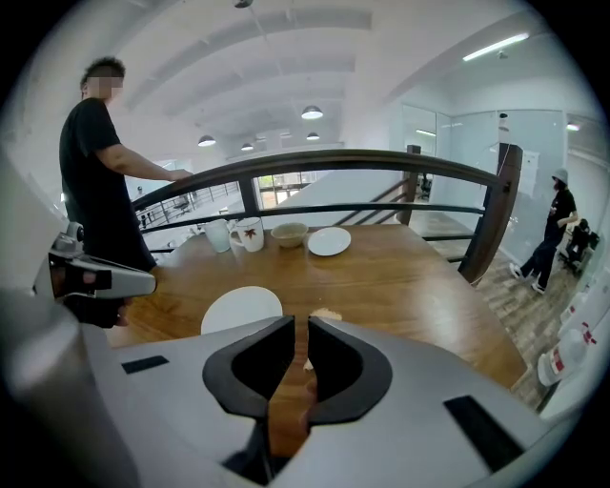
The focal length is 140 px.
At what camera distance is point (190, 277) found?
0.360 meters

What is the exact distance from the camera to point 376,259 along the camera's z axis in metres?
0.359

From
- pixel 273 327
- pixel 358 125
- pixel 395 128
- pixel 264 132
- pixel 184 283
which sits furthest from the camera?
pixel 264 132

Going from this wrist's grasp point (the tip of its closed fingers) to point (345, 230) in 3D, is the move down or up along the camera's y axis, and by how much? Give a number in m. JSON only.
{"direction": "up", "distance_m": 0.110}

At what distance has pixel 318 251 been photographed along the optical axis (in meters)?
0.403

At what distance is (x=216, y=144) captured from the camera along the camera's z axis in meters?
3.534

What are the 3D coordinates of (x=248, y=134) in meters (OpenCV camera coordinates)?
(-1.604, -3.339, 3.528)

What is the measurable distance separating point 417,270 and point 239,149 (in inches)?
208.26

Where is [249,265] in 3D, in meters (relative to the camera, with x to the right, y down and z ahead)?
(-0.149, 0.052, 0.392)

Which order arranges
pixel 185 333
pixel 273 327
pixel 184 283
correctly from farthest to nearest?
pixel 184 283
pixel 185 333
pixel 273 327

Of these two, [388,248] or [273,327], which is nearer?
[273,327]

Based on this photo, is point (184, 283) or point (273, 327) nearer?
point (273, 327)

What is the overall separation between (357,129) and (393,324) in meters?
4.336

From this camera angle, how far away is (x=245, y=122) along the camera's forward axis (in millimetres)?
3132

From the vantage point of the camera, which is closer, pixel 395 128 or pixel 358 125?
pixel 395 128

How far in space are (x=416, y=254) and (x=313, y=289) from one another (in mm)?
325

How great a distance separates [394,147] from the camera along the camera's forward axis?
7.663 feet

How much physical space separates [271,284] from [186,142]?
4.867m

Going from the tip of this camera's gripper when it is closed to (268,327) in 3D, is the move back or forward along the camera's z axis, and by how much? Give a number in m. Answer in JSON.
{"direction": "back", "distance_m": 0.018}

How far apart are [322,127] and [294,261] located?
4.734 m

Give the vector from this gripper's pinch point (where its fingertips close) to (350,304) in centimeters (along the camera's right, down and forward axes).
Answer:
(9.8, 5.6, 14.9)

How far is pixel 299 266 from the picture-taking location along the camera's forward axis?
1.208 feet

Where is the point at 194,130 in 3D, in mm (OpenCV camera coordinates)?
(-2943, -3209, 2764)

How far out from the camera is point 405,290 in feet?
0.858

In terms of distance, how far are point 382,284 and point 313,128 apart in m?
4.801

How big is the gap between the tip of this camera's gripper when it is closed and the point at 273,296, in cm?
18.3

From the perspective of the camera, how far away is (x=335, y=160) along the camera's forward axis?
19.70 inches
